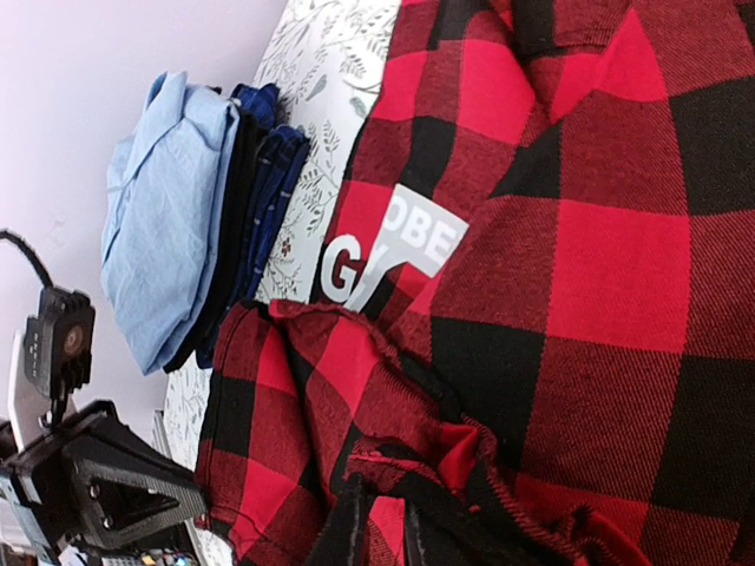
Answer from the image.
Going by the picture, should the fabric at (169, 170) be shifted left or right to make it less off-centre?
right
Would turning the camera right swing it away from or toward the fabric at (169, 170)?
away from
